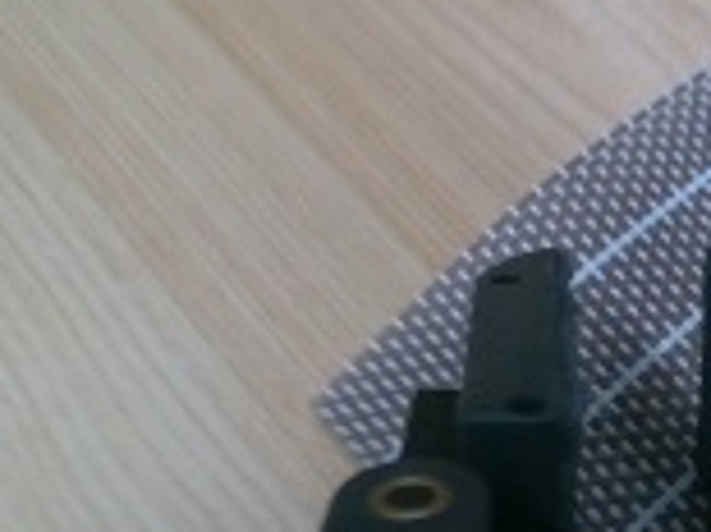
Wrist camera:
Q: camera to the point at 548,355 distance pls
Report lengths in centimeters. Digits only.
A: 7.9
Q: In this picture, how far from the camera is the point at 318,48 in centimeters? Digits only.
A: 15.0
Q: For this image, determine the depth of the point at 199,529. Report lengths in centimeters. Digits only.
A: 12.6
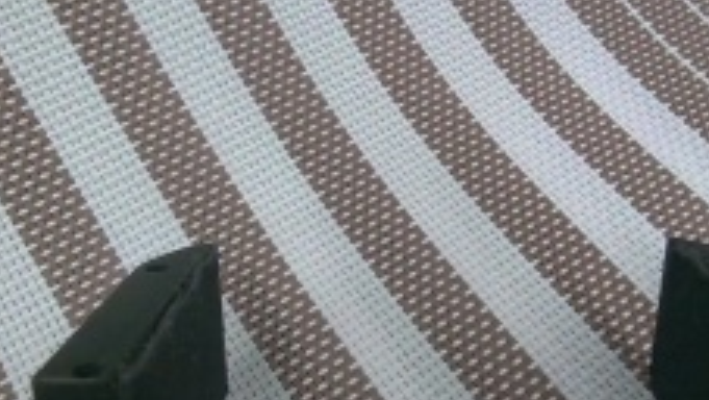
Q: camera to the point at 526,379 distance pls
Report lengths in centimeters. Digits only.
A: 10.0
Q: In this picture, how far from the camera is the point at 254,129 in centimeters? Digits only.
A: 12.3
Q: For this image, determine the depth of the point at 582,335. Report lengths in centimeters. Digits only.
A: 10.1
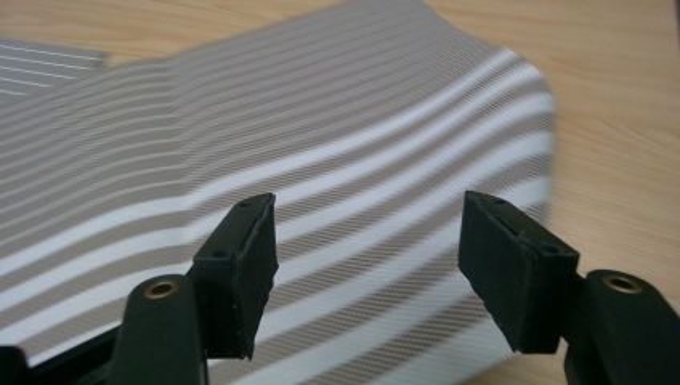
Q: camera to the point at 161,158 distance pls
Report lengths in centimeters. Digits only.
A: 23.2
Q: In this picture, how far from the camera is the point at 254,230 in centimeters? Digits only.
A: 8.2
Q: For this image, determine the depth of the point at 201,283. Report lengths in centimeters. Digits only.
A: 6.9
